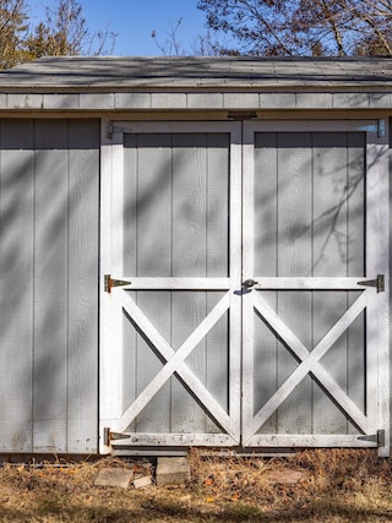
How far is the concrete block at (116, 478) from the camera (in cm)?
350.1
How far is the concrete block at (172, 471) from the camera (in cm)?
352.5
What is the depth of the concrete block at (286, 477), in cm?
349.2
